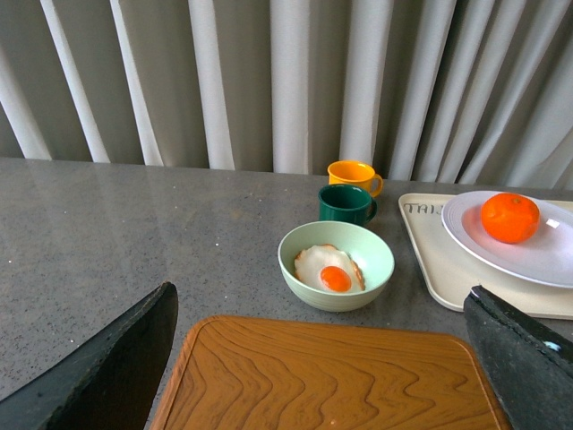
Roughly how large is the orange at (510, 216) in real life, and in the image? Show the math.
Real size ~ 7.2 cm
Edges: (510, 193), (510, 243)
Apparent size = 243 - 193 = 50 px
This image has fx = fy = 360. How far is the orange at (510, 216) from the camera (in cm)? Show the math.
Distance = focal length * real size / apparent size = 360 * 7.2 / 50 = 51.8 cm
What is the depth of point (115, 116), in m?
0.709
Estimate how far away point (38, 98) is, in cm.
69.4
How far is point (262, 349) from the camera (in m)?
0.351
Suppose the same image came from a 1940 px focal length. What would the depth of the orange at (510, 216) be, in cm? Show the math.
Distance = focal length * real size / apparent size = 1940 * 7.2 / 50 = 279.4 cm
